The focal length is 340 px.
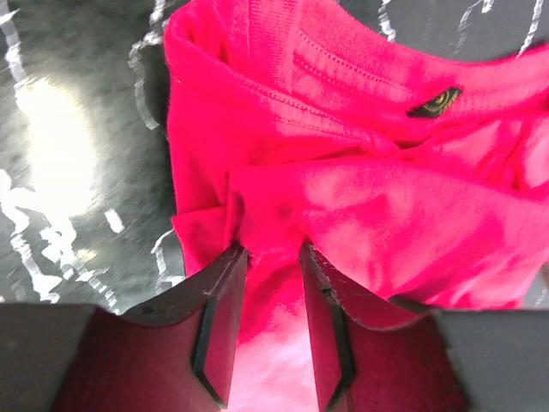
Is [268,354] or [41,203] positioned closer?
[41,203]

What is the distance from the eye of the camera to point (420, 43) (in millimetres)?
141

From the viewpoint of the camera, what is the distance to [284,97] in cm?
12.0

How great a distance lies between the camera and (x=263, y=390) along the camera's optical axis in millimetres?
169

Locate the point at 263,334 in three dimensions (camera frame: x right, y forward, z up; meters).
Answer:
(-0.006, 0.155, -0.058)

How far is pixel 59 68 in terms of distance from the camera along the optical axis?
0.106m

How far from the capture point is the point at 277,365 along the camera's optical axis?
167 mm

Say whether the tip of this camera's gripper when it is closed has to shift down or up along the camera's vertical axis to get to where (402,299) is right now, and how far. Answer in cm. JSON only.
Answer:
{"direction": "down", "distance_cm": 2.9}

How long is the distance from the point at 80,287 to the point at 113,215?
1.49 inches

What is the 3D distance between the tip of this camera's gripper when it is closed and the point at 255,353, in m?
0.051

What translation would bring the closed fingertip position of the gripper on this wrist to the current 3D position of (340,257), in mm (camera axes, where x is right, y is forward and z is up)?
(31, 2, -2)

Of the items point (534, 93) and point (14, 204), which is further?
point (534, 93)

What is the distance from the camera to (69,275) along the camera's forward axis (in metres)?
0.138

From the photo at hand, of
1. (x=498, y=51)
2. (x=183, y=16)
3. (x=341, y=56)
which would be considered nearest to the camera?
(x=183, y=16)

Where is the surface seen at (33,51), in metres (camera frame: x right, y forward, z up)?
(-0.075, 0.102, 0.049)

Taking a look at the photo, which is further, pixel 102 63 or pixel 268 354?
pixel 268 354

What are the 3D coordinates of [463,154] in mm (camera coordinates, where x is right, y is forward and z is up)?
(91, 162, 26)

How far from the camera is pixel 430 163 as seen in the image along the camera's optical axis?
157mm

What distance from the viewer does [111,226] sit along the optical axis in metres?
0.134

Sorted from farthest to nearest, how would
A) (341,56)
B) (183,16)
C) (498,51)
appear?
(498,51), (341,56), (183,16)

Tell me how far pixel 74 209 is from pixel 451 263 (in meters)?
0.179

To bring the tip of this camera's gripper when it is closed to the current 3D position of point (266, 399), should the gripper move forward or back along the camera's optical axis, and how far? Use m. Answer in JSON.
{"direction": "forward", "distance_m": 0.023}

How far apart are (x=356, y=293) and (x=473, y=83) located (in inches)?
4.79

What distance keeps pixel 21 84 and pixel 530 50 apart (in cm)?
21.4

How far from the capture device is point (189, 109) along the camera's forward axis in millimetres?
118

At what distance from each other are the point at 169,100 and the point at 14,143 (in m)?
0.053
